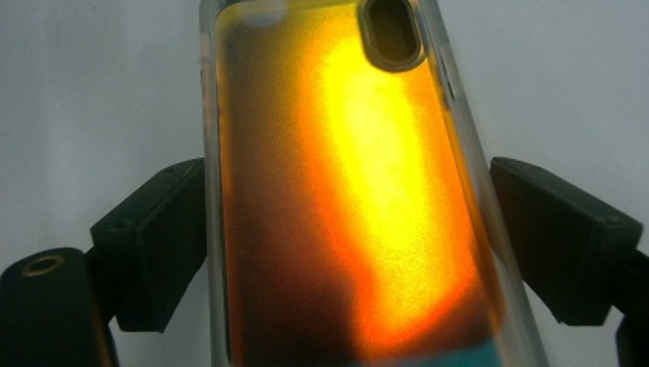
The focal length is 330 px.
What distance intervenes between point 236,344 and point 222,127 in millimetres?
55

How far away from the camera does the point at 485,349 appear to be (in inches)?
2.98

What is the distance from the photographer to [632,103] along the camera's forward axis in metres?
0.12

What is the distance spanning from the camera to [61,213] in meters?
0.11

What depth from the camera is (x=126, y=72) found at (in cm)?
12.6

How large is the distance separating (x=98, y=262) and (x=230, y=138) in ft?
0.14

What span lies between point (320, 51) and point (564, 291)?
8.7 cm

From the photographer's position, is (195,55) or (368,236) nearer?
(368,236)

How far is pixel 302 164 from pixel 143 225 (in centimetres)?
4.0

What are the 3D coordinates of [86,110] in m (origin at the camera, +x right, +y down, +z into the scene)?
(-0.086, -0.026, 0.120)

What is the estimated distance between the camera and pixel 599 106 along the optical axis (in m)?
0.12

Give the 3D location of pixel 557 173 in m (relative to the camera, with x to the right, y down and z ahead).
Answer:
(0.079, -0.003, 0.111)

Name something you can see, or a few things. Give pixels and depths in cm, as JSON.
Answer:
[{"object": "orange phone case", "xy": [352, 199], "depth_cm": 8.5}]

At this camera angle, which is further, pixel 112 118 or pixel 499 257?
pixel 112 118

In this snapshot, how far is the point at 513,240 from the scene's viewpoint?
8.4 centimetres

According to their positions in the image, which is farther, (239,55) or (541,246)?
(239,55)

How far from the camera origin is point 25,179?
0.11m

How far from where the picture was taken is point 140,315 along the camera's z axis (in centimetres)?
6.7
